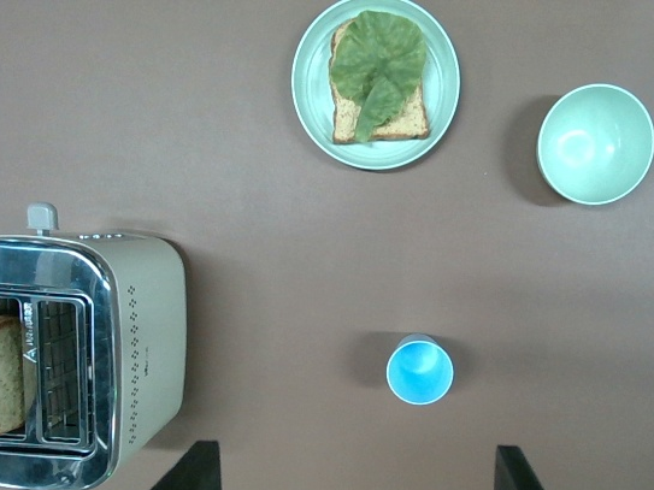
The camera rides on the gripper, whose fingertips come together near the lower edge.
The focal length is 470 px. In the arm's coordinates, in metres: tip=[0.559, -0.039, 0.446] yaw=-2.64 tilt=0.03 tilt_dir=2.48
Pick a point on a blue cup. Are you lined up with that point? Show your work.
Blue cup: pixel (420, 370)
Where the gripper would land: (377, 303)
Error right in the image ≈ 0.055 m
Error up in the image ≈ -0.085 m
Image right, in the arm's axes = (cos(yaw), sin(yaw)) = (cos(-2.64), sin(-2.64)) = (-0.877, -0.481)
Image up, in the arm's axes = (-sin(yaw), cos(yaw)) = (0.481, -0.877)
Move = error right × image right + error up × image up = 0.055 × (-0.877, -0.481) + (-0.085) × (0.481, -0.877) = (-0.089, 0.048) m
Target = tip + move = (0.559, -0.039) + (-0.089, 0.048) = (0.470, 0.009) m
Length of the move = √((-0.089)² + 0.048²) = 0.101 m
Lined up (within 0.02 m)? 0.101 ≥ 0.02, so no
